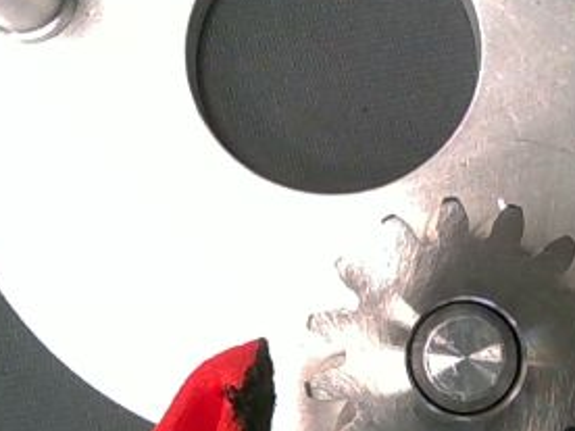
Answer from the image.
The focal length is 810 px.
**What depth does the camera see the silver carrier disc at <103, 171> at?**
Estimated at 0.139 m.

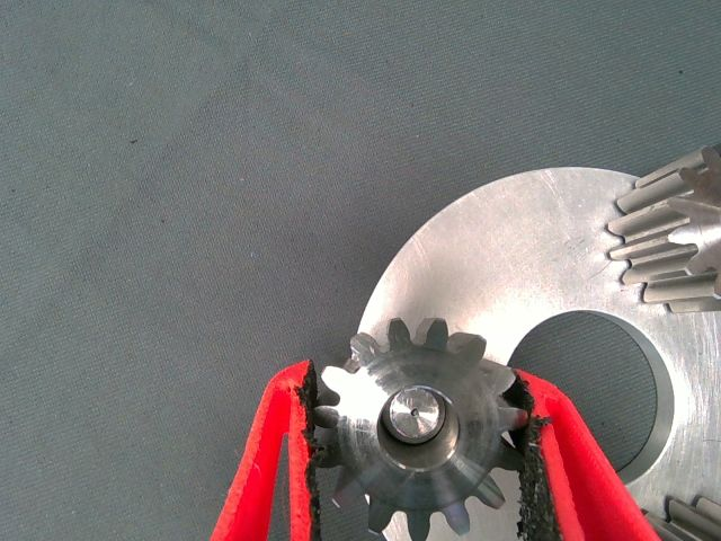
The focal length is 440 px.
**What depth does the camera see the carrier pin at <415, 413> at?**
Estimated at 0.082 m.

